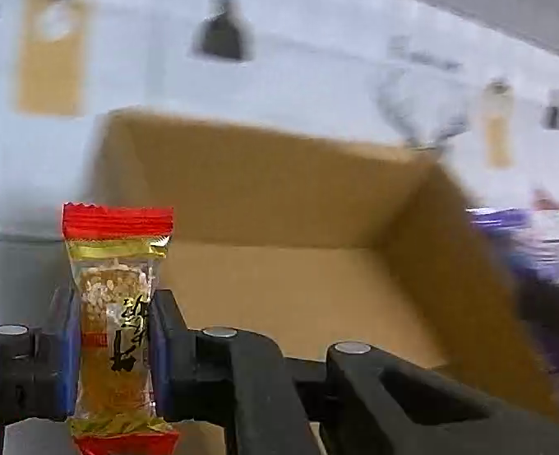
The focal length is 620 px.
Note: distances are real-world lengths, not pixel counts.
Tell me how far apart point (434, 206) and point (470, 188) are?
1.011 feet

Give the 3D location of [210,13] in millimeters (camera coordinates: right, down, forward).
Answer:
(-62, -205, 563)

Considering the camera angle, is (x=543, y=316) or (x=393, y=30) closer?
(x=543, y=316)

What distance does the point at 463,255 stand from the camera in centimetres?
46.4

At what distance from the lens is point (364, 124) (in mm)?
689

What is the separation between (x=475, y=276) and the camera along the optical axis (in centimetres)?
45.2

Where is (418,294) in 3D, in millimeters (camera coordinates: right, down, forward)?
(116, 56, 498)

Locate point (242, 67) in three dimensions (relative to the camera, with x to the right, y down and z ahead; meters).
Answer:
(-0.034, -0.157, 0.590)

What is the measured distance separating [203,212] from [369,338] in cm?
15.6

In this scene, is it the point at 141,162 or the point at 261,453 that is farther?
the point at 141,162

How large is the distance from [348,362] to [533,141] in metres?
0.887

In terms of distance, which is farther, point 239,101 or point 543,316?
point 239,101

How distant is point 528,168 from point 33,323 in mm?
753

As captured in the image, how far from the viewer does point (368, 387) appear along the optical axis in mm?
90

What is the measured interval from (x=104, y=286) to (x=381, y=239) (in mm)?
406

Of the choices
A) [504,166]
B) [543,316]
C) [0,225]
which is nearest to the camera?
[543,316]

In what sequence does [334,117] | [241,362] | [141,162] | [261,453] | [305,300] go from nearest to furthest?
1. [261,453]
2. [241,362]
3. [141,162]
4. [305,300]
5. [334,117]

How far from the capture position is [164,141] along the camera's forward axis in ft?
1.207

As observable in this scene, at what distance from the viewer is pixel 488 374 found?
431 millimetres

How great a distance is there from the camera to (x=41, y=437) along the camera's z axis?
12.17 inches

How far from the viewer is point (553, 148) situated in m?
0.922

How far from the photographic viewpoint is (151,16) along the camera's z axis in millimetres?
531

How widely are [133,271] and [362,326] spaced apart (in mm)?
329
